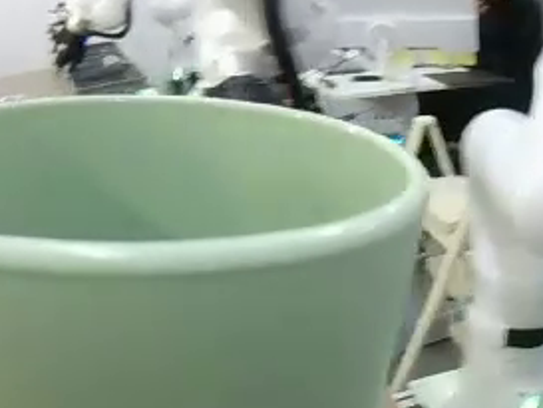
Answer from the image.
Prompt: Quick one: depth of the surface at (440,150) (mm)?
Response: Approx. 1999 millimeters

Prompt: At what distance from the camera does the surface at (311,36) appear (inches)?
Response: Approx. 30.3 inches

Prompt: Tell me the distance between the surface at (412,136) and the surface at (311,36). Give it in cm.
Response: Approx. 123.3 centimeters

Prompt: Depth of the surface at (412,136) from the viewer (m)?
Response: Approx. 1.954 meters

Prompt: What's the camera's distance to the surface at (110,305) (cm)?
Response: Approx. 5.9 centimeters

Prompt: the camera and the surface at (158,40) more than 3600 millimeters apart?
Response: No

